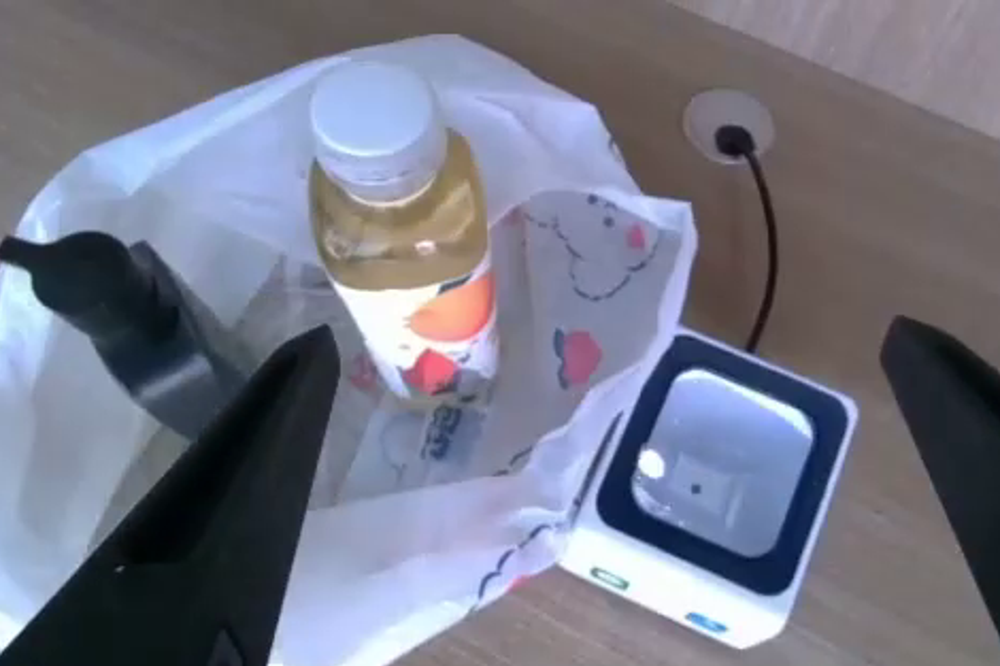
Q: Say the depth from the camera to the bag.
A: Approximately 0.297 m.
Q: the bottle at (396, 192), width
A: Approximately 0.057 m.
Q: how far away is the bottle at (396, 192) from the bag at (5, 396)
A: Approximately 0.214 m.
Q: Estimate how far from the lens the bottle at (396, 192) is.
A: Approximately 0.219 m.
